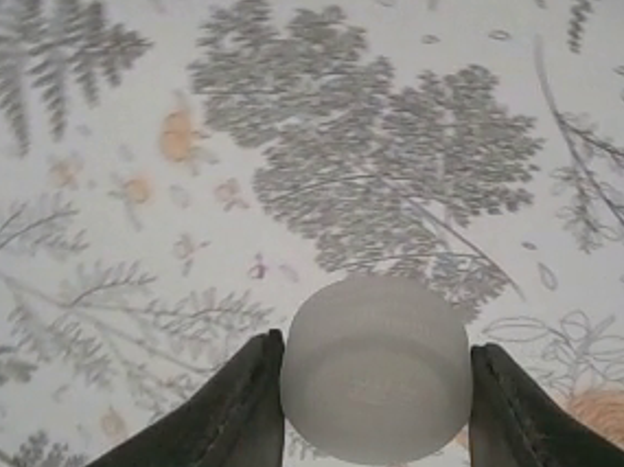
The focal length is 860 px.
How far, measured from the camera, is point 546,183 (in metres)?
0.258

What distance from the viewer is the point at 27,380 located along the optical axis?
35.9 centimetres

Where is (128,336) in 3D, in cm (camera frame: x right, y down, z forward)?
(-6.9, 3.9, 33.4)

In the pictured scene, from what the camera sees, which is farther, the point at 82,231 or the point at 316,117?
the point at 82,231

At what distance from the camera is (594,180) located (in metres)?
0.252

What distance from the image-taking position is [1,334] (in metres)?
0.359

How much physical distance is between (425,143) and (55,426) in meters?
0.197

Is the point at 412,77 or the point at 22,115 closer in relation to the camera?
the point at 412,77

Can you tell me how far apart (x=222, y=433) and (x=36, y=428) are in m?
0.289

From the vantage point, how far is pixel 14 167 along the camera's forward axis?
13.25 inches

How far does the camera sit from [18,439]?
36.9 cm

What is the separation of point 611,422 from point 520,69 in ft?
0.376

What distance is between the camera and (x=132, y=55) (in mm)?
305

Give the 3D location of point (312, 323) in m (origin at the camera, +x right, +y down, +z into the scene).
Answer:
(0.000, 0.014, 0.137)

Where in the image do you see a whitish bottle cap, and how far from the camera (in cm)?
(377, 367), 13.2 cm

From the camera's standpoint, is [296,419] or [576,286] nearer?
[296,419]

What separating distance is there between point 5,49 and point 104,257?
84 millimetres

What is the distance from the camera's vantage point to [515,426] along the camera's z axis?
0.099 metres
